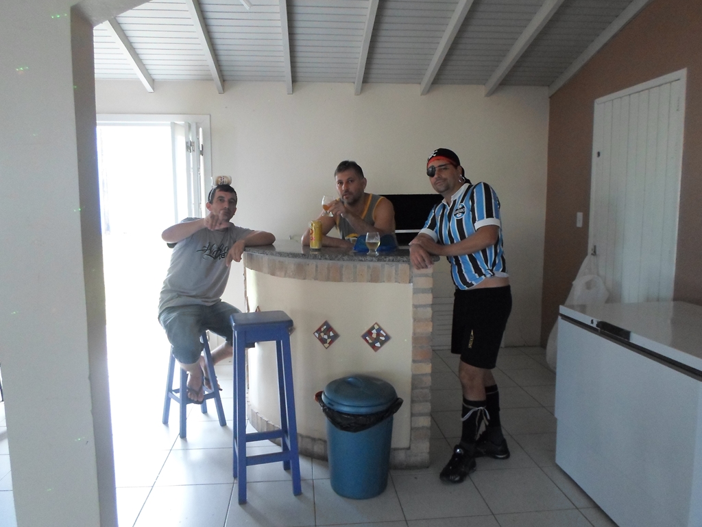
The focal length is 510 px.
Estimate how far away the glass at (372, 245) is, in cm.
266.7
